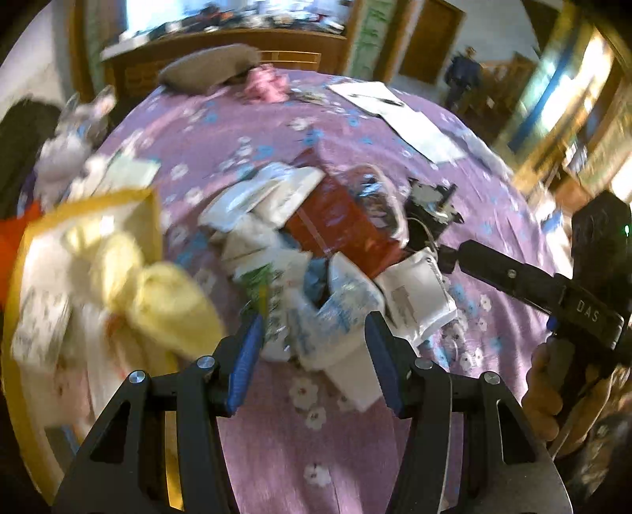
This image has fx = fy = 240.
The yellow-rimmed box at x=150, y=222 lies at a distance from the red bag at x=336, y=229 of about 16 cm.
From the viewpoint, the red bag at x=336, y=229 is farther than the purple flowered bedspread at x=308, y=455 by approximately 7 cm.
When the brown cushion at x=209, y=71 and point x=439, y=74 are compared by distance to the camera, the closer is the brown cushion at x=209, y=71.
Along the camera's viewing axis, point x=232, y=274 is 20 cm out.
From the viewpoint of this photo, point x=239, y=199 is 21 cm away.
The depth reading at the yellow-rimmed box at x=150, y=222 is 17 cm.
